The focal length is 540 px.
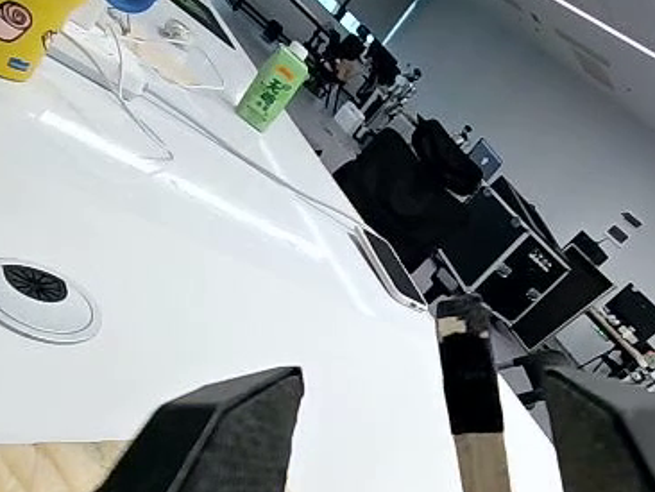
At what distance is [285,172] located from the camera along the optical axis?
33.49 inches

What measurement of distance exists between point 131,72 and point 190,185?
0.158 metres

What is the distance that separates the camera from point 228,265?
0.482 m

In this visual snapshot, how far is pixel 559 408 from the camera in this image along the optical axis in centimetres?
8.6

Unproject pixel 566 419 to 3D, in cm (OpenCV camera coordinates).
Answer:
(4.0, 2.8, 8.2)

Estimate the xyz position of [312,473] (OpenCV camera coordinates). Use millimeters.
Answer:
(-11, 138, 319)

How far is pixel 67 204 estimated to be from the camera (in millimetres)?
400

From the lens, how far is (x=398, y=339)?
0.614 meters

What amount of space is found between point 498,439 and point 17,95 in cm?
48.7

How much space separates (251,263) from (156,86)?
0.342m

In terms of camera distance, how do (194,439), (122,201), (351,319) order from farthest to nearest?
(351,319) → (122,201) → (194,439)

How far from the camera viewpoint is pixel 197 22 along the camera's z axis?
1.301 metres

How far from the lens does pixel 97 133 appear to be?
0.528 meters

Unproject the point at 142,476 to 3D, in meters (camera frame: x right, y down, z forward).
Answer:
(-0.021, 0.026, 0.063)

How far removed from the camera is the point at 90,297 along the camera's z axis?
1.076 feet

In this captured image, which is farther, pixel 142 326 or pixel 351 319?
pixel 351 319

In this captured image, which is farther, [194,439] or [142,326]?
[142,326]

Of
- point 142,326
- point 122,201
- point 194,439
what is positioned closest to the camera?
point 194,439

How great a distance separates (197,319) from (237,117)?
0.592 m

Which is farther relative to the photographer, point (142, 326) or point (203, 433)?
point (142, 326)

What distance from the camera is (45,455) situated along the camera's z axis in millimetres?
201

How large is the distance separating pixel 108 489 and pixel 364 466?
326mm
